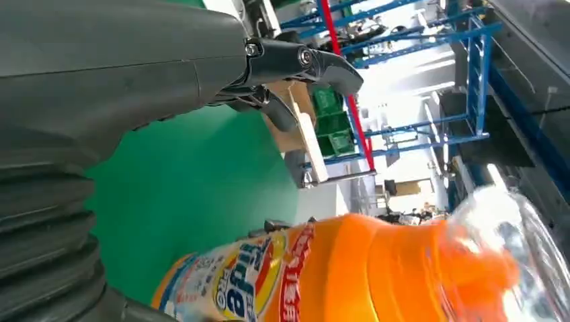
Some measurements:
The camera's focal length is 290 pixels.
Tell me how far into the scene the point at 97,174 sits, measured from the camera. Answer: 35.9 cm
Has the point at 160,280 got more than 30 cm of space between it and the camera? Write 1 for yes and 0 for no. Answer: 1
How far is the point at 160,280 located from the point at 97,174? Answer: 17.5 cm
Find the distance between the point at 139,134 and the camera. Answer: 43.8 cm
